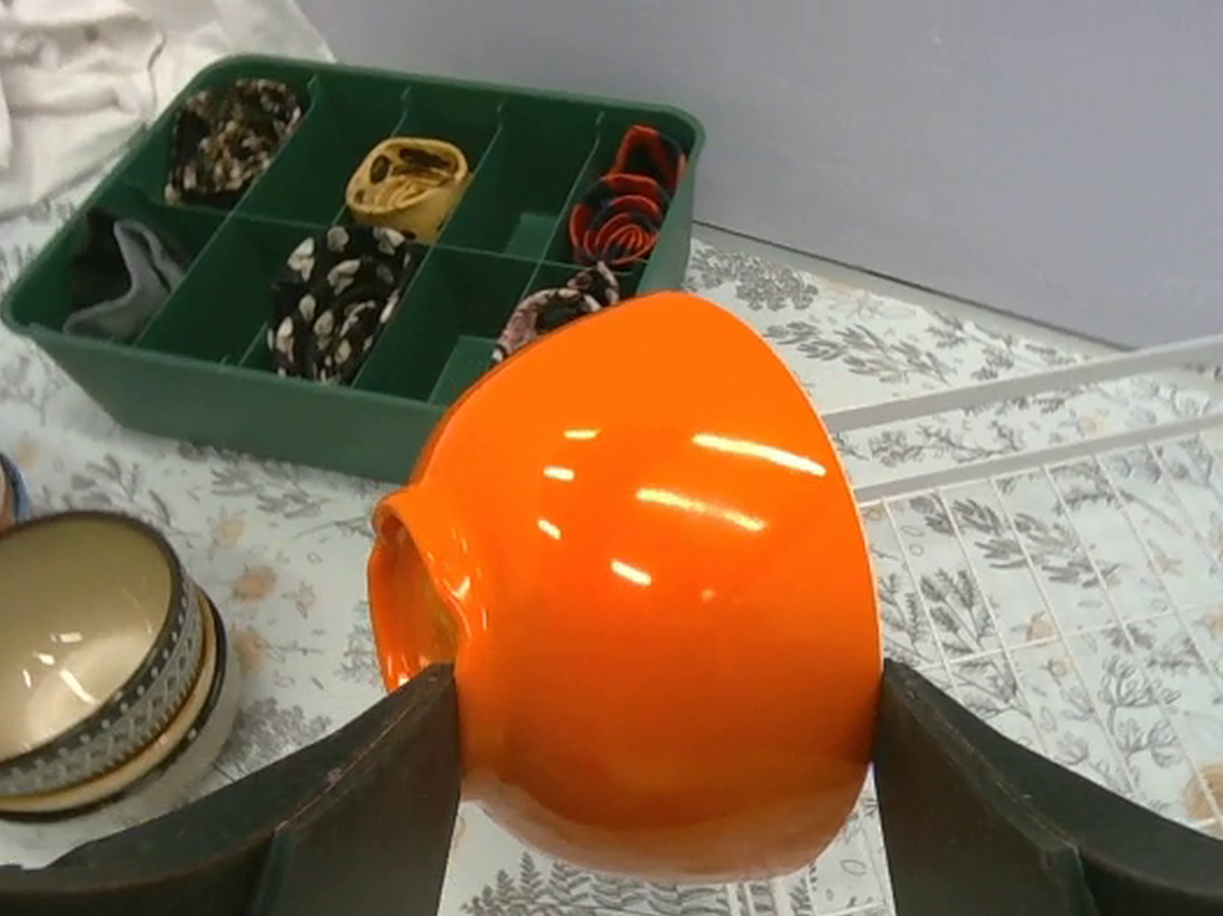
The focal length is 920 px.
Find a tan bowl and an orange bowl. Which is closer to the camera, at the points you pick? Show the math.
Tan bowl: pixel (70, 621), depth: about 36.8 cm
Orange bowl: pixel (619, 535), depth: about 12.8 cm
Compare the depths: 12.8 < 36.8
Closer: orange bowl
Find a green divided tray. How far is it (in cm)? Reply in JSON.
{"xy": [196, 382], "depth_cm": 42.5}
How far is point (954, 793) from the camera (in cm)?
10.2
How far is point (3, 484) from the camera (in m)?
0.397
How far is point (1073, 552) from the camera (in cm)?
44.8
